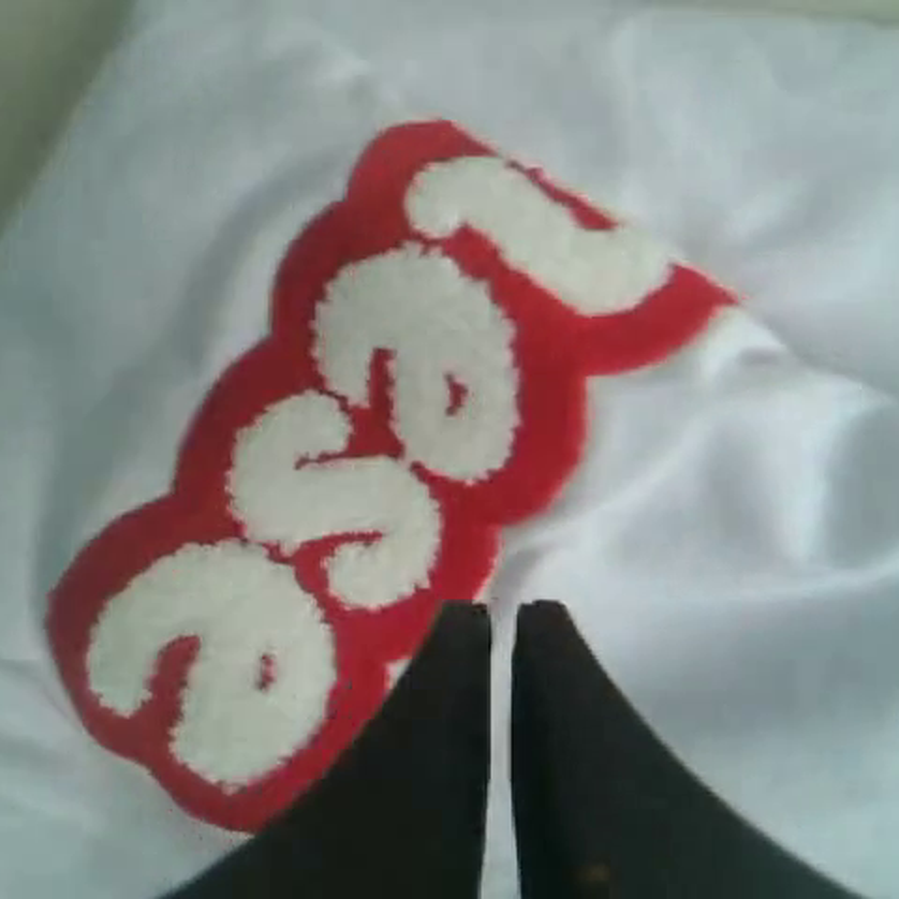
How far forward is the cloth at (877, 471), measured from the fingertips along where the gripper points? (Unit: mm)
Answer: 64 mm more.
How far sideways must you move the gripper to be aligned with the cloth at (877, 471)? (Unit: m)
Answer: Should be 0.075 m right.
